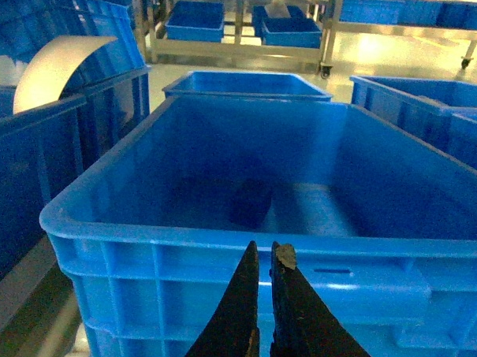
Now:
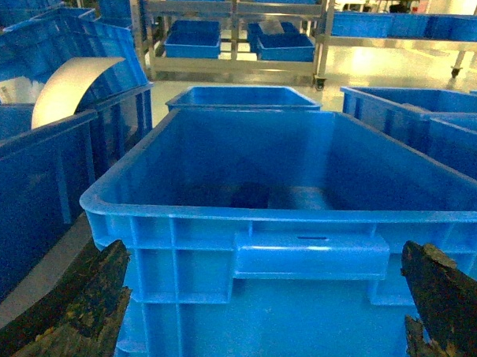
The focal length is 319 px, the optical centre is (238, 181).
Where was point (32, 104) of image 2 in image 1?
[14, 87]
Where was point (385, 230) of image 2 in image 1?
[422, 262]
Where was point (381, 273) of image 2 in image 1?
[417, 316]
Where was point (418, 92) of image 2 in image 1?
[434, 84]
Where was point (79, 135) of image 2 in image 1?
[64, 123]
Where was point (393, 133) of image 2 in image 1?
[407, 127]
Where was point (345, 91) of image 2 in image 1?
[355, 81]
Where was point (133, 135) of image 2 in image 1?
[128, 122]
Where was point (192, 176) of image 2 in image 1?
[190, 169]
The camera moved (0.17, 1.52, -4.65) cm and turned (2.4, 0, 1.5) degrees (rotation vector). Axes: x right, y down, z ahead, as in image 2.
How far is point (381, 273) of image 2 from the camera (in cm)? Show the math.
Same point in image 1: (417, 316)
Lens distortion: small
With the camera's turn undone = (417, 316) rotated by (-2.4, 0, -1.5) degrees = (424, 327)
Disparity in y = 327 - 273 = 54 px
Pixels from centre = 327 - 181 = 146 px
Depth = (focal length * move down - pixels from centre * move ahead) / disparity = (319 * 1.52 - 146 * (-4.65)) / 54 = (484.88 - (-678.9)) / 54 = 1163.78 / 54 = 21.6 cm
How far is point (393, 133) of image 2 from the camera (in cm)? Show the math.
Same point in image 1: (407, 127)
Lens distortion: small
With the camera's turn undone = (407, 127) rotated by (-2.4, 0, -1.5) degrees = (405, 136)
Disparity in x = 405 - 393 = 12 px
Pixels from centre = 405 - 238 = 167 px
Depth = (focal length * move right - pixels from centre * move ahead) / disparity = (319 * 0.17 - 167 * (-4.65)) / 12 = (54.23 - (-776.55)) / 12 = 830.78 / 12 = 69.2 cm
